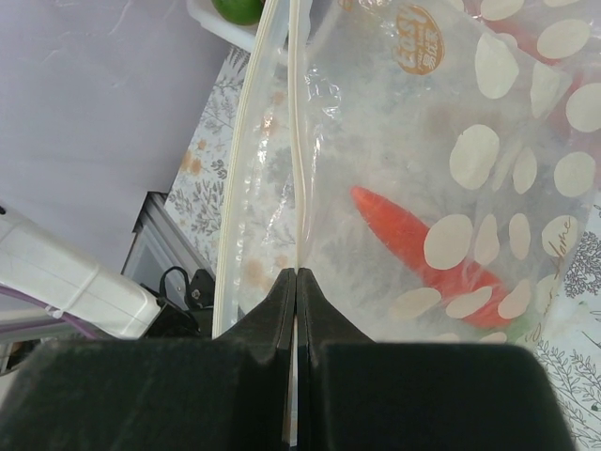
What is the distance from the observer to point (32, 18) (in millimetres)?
450

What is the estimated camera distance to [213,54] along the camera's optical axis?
611mm

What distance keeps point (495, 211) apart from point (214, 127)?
17.86 inches

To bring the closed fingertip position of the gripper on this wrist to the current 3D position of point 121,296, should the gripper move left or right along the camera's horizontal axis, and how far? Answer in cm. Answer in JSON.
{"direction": "left", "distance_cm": 19.3}

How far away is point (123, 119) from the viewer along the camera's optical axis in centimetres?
58.8

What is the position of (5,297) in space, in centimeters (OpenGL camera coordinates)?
(-49.7, -11.4, -61.3)

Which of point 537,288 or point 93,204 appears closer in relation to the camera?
point 537,288

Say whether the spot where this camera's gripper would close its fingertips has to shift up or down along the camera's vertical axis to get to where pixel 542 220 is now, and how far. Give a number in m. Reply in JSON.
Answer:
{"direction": "up", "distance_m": 0.026}

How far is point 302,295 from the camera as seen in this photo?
0.112 m

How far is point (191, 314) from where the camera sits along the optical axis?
0.493 metres

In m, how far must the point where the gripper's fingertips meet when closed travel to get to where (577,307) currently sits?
0.255

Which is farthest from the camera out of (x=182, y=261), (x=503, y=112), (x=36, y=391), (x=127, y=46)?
(x=182, y=261)

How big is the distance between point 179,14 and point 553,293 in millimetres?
590

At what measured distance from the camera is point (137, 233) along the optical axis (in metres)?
0.734

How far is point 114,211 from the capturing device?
2.222 feet

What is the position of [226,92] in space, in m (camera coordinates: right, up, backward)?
(-0.116, 0.215, -0.576)

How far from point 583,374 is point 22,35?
684 millimetres

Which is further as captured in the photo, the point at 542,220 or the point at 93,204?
the point at 93,204

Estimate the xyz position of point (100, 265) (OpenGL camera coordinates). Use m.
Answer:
(-0.207, -0.037, -0.380)

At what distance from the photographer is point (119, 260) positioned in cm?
75.3

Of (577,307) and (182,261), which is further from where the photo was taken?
(182,261)

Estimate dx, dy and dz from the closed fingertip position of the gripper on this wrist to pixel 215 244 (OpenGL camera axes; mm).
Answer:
(-130, -4, -421)

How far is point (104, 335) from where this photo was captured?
1.258ft

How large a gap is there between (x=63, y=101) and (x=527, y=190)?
58.6cm

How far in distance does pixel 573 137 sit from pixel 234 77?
0.455 meters

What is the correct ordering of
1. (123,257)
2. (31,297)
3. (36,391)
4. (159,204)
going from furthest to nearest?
(123,257)
(159,204)
(31,297)
(36,391)

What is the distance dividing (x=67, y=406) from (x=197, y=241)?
58.8 cm
